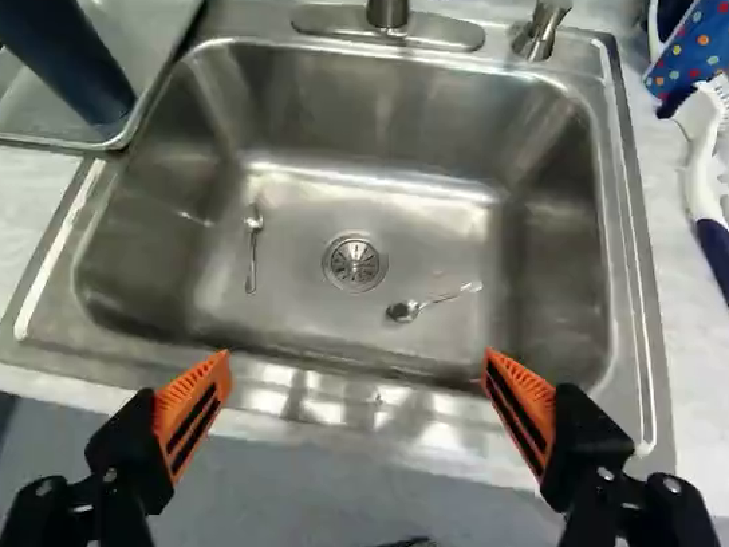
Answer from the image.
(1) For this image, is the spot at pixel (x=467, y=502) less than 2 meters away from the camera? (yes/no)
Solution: Yes
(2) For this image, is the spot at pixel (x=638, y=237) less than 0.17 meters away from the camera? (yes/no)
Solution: No
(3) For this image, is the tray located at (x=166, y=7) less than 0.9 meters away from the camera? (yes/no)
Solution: Yes
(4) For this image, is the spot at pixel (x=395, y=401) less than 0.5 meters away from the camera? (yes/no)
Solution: Yes
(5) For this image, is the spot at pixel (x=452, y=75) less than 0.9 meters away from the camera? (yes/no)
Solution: Yes
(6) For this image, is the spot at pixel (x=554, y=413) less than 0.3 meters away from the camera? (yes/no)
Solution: Yes
